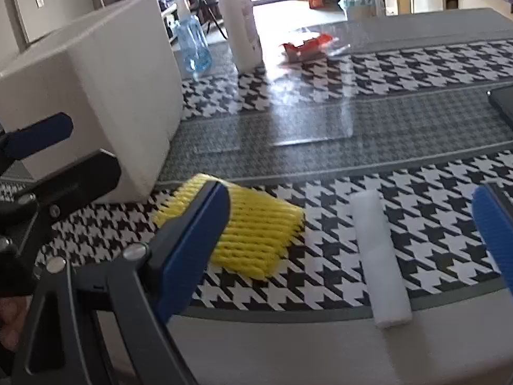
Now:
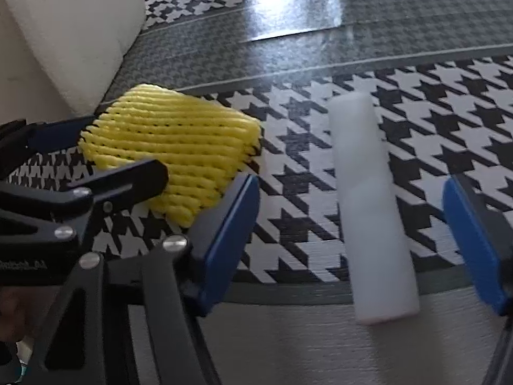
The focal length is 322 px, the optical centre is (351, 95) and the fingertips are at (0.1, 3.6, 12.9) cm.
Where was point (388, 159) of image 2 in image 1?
[390, 233]
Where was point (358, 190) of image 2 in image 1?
[372, 252]
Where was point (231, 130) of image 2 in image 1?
[283, 214]
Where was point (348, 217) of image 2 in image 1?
[367, 268]
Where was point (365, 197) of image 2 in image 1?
[377, 256]
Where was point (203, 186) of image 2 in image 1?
[266, 251]
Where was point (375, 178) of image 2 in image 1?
[383, 244]
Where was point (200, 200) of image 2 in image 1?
[266, 261]
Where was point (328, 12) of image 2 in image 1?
[342, 123]
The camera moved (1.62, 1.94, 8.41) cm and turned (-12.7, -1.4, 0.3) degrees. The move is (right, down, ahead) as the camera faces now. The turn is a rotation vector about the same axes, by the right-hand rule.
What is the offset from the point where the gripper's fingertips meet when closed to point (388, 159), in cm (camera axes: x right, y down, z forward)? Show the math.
Same point in image 1: (390, 233)
Lens distortion: too large to triangulate
Depth: about 13.4 cm
Right of the camera = (x - centre x) * depth / focal length = (388 - 351) * 13.4 / 322 = 1.5 cm
Down from the camera = (y - centre y) * depth / focal length = (159 - 95) * 13.4 / 322 = 2.7 cm
Offset = (right, down, depth) - fingertips = (1.5, 2.7, 13.4) - (0.1, 3.6, 12.9) = (1.4, -0.9, 0.5) cm
Between the fingers? maybe
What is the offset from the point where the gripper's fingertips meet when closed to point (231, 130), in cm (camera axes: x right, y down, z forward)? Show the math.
Same point in image 1: (283, 214)
Lens distortion: small
Corrected for the turn = (283, 214) rotated by (12.7, 1.4, -0.3) degrees = (295, 138)
Disparity in x = 295 - 231 = 64 px
Pixels from centre = 295 - 351 = -56 px
Depth = (focal length * move right - pixels from centre * move ahead) / disparity = (322 * 1.62 - (-56) * 8.41) / 64 = (521.64 - (-470.96)) / 64 = 992.6 / 64 = 15.5 cm
Right of the camera: about -6.1 cm
Down from the camera: about 1.8 cm
Offset = (right, down, depth) - fingertips = (-6.1, 1.8, 15.5) - (0.1, 3.6, 12.9) = (-6.2, -1.8, 2.6) cm
Between the fingers? no
